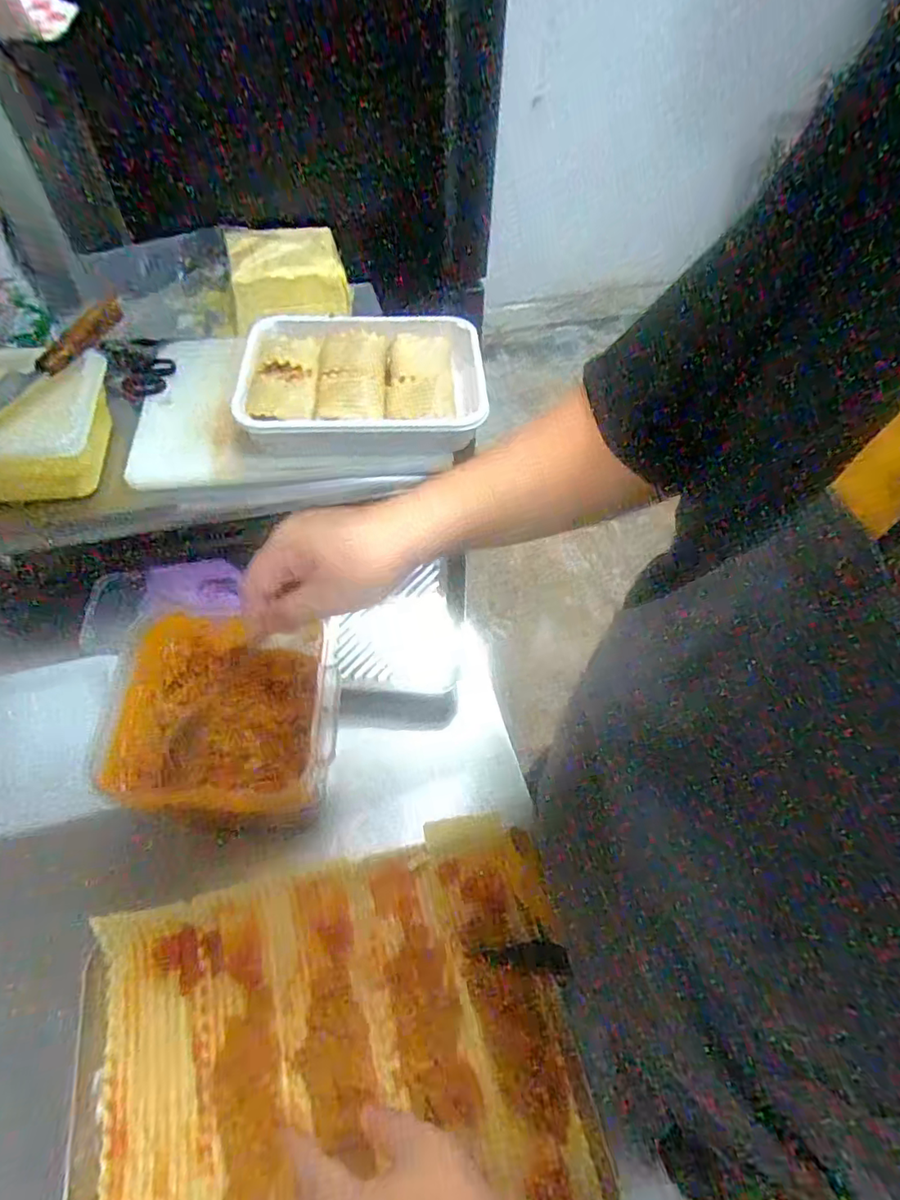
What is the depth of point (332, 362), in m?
0.703
